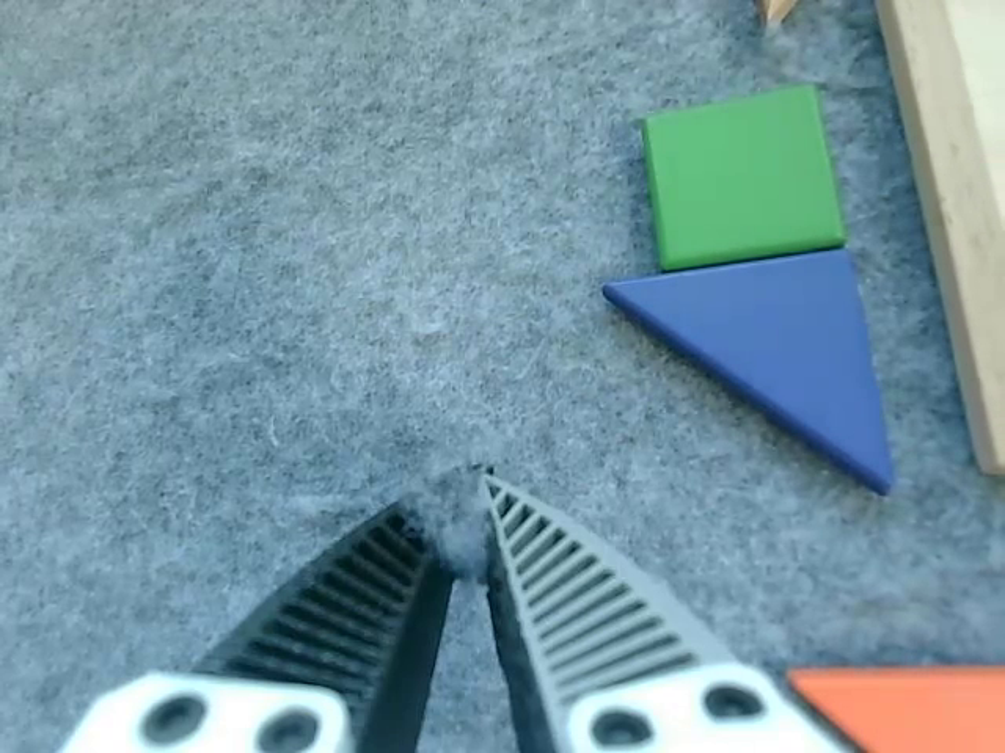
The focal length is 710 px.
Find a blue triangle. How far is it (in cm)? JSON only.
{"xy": [776, 325], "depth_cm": 13.3}
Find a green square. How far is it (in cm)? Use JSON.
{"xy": [741, 171], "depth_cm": 14.0}
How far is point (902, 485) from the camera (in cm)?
13.2
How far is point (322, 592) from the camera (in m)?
0.098
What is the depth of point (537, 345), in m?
0.154
